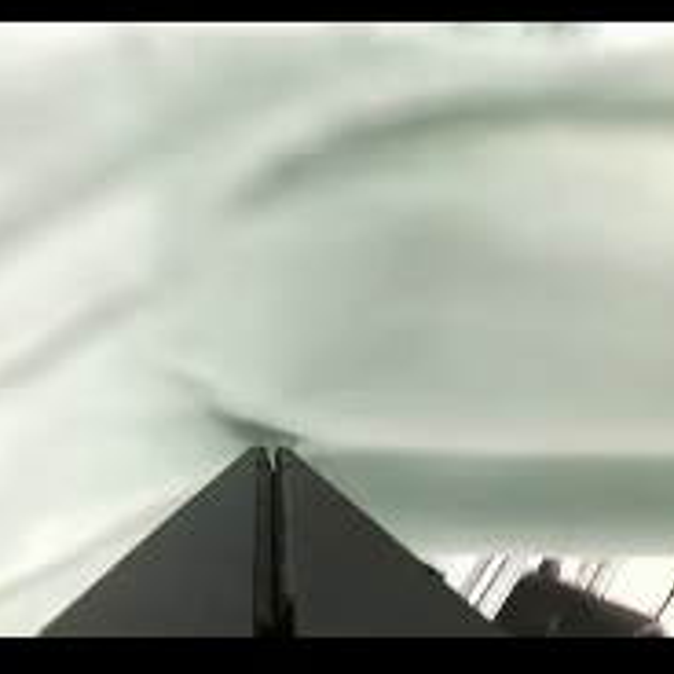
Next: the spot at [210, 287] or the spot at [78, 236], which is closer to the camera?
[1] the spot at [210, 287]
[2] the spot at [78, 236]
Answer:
2
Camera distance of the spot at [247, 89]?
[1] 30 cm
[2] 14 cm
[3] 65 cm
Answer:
1
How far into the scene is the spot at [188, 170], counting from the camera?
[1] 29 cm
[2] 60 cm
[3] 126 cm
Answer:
1
